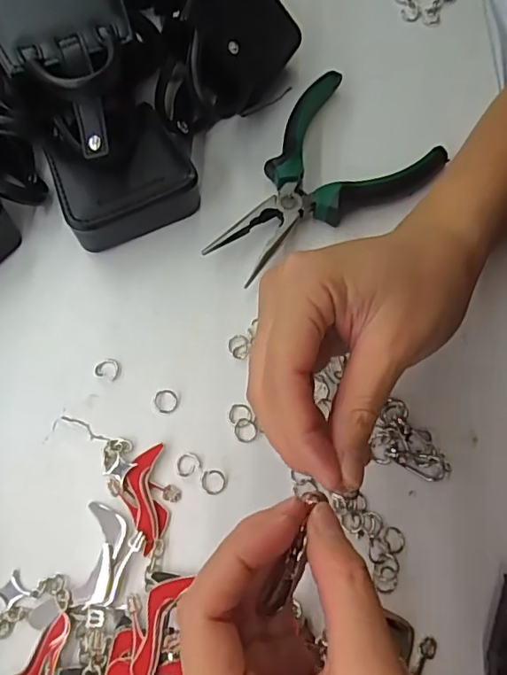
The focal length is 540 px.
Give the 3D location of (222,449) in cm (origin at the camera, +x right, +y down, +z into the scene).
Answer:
(-1.7, 5.9, 28.2)

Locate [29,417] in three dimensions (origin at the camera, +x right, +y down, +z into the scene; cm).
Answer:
(-12.0, 4.3, 28.8)

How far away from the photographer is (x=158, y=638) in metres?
0.244

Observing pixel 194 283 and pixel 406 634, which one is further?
pixel 194 283

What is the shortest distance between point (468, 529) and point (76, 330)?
23.4cm

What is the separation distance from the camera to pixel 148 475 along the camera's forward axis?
0.275 meters

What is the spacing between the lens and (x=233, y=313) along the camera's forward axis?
0.309 metres

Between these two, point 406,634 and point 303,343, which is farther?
point 406,634

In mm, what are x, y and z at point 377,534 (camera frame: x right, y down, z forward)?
(61, 97, 265)

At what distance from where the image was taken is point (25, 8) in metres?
0.266

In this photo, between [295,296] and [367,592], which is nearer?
[367,592]

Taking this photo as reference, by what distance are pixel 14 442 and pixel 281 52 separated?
0.283m

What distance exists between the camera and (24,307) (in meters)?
0.311

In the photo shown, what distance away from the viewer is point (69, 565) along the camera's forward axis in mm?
261

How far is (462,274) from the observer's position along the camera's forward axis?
21.5 cm

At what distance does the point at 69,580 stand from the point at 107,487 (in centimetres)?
4.5

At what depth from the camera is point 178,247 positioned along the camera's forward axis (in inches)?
12.73

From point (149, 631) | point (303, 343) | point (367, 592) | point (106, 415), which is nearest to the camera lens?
point (367, 592)

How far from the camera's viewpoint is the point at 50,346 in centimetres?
30.3

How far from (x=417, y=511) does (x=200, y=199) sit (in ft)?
0.714

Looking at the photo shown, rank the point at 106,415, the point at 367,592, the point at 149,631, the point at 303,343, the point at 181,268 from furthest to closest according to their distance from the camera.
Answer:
the point at 181,268 > the point at 106,415 > the point at 149,631 > the point at 303,343 > the point at 367,592

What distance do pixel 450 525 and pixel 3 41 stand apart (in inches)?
12.86

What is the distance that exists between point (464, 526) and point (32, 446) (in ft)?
0.741
